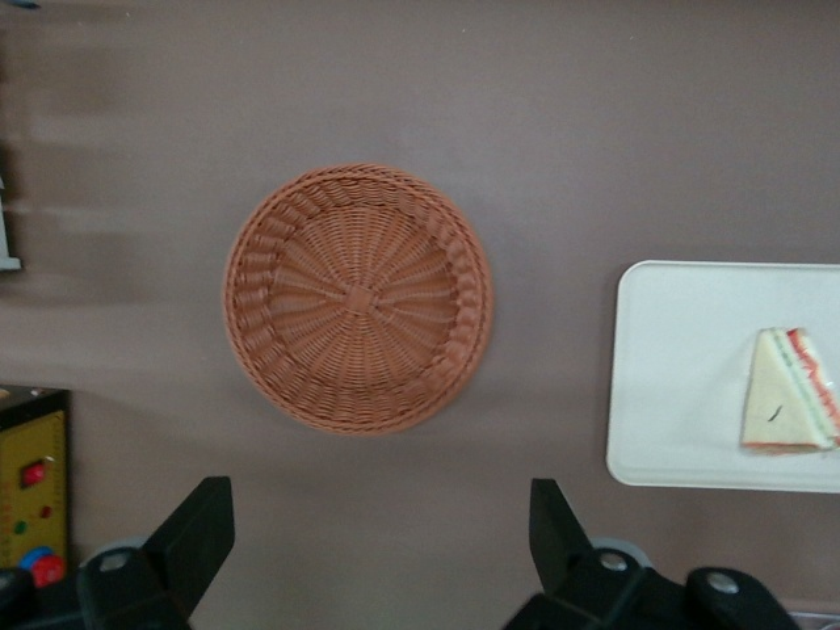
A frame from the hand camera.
The basket — how wide is it in reality?
A) 478 mm B) 178 mm C) 291 mm D) 109 mm
Answer: C
how far is the tray @ (689, 318) from the basket @ (360, 292) in real life
A) 381 mm B) 818 mm C) 83 mm D) 177 mm
Answer: A
